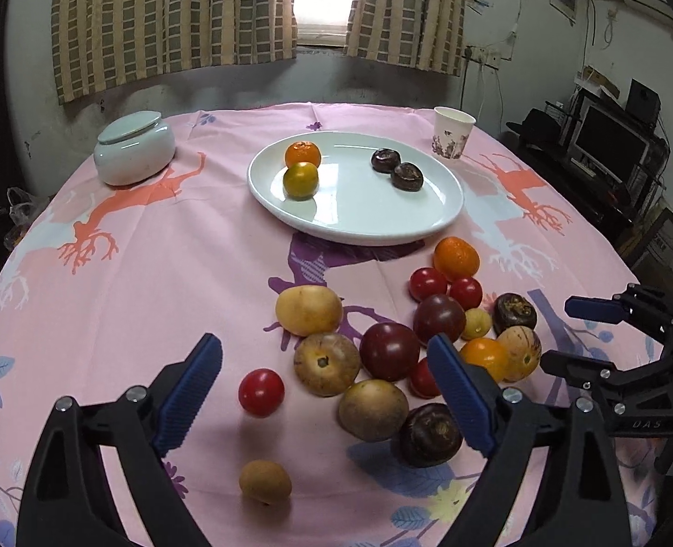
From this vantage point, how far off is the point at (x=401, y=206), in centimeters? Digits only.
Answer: 32.0
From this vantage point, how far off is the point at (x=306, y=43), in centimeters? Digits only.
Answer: 75.2
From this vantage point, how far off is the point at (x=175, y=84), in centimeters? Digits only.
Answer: 72.3
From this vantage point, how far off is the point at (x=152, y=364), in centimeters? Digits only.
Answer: 16.9
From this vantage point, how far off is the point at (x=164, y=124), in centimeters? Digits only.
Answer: 33.4
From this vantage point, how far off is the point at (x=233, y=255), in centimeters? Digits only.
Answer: 25.0
